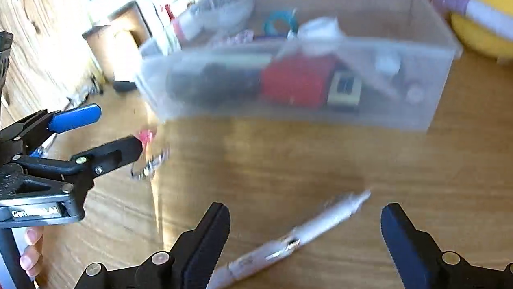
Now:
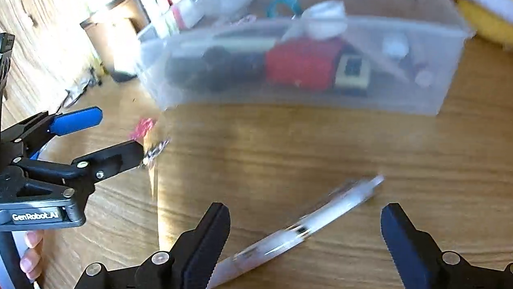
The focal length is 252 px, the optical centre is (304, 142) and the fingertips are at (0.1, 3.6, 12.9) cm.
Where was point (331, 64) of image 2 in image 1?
[325, 82]
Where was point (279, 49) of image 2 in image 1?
[275, 66]
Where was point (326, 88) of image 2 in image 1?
[319, 105]
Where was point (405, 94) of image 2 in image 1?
[396, 111]
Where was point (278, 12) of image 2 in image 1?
[274, 28]
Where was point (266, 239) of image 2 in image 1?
[263, 247]
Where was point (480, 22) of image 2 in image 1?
[473, 37]
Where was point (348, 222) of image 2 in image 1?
[338, 235]
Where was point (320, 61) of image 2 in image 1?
[313, 79]
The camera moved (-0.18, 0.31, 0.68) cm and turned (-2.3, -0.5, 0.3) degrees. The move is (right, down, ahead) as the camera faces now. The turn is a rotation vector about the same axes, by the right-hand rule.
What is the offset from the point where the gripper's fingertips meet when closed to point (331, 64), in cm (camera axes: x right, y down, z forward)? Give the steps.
Match in image 1: (325, 82)
Lens distortion: small
Corrected for the turn = (325, 82) rotated by (2.3, 0.5, -0.3) degrees = (327, 71)
Shift in y = 71 - 64 = 7 px, too small to triangulate
Depth by eye: about 15.2 cm
Right of the camera: about 1.7 cm
Down from the camera: about -4.9 cm
Offset = (right, down, depth) - fingertips = (1.7, -4.9, 15.2) - (0.1, 3.6, 12.9) = (1.6, -8.5, 2.3) cm
Between the fingers? no
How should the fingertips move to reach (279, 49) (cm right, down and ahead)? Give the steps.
Match in image 1: (275, 66)
Lens distortion: small
Corrected for the turn = (275, 66) rotated by (2.3, 0.5, -0.3) degrees = (276, 55)
Shift in y = 55 - 49 = 6 px, too small to triangulate
Depth by eye: about 14.8 cm
Right of the camera: about -1.6 cm
Down from the camera: about -5.8 cm
Offset = (right, down, depth) - fingertips = (-1.6, -5.8, 14.8) - (0.1, 3.6, 12.9) = (-1.7, -9.4, 1.9) cm
Between the fingers? no
